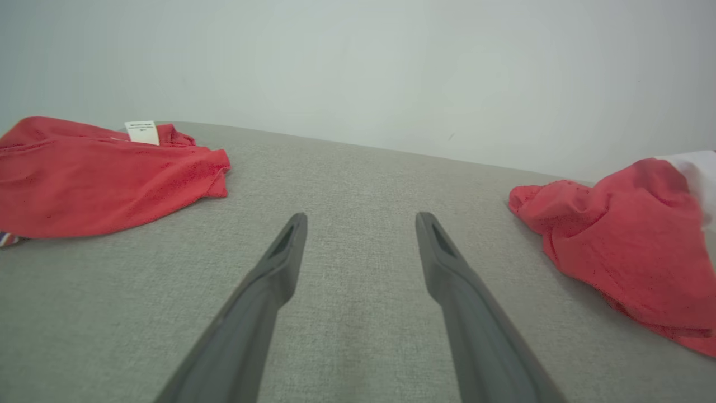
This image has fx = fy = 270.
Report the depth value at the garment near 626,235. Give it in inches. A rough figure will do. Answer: Maybe 8 in.
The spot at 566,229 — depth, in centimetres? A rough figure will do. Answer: Maybe 25 cm.
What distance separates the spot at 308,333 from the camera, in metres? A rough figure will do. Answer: The camera is 0.18 m from the spot at 308,333.
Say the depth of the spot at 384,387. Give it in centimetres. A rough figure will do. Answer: Roughly 16 cm from the viewpoint.
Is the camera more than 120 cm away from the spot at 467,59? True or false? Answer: False.
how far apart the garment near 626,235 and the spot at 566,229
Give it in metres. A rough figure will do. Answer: About 0.05 m.
